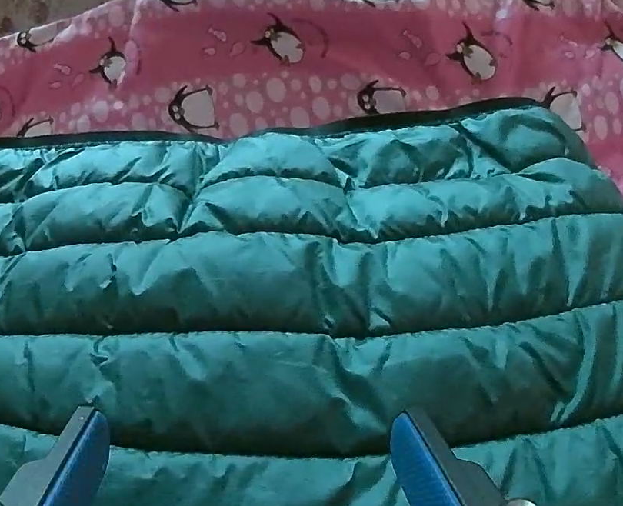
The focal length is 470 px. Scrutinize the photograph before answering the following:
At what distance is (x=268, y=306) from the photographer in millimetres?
167

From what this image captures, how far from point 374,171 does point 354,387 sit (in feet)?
0.362

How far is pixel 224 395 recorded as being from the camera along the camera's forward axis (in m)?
0.150

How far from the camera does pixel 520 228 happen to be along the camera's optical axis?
18.7 centimetres

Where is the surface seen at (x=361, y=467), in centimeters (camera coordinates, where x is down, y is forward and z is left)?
(6.8, 14.0, -1.8)

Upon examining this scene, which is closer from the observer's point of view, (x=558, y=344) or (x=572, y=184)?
(x=558, y=344)

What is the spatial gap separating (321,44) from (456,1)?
14.1 centimetres

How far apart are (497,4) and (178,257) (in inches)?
16.56

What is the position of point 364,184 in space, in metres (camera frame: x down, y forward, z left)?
(-0.032, 0.220, -0.025)

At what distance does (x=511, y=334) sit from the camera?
6.41 inches

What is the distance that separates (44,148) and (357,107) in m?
0.291

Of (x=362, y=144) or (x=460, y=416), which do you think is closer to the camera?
(x=460, y=416)

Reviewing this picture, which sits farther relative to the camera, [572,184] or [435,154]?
[435,154]

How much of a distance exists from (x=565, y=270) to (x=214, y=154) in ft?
0.549

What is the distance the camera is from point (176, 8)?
41.8 cm

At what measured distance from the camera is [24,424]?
5.72 inches

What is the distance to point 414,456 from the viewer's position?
0.323 feet

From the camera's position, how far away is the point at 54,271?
0.176m

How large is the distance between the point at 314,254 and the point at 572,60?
0.402m

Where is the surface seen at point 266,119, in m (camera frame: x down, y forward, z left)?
(-0.129, 0.446, 0.041)

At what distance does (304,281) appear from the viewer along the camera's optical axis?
172 millimetres

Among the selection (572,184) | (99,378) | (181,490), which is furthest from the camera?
(572,184)

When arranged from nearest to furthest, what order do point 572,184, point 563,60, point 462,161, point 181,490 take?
1. point 181,490
2. point 572,184
3. point 462,161
4. point 563,60
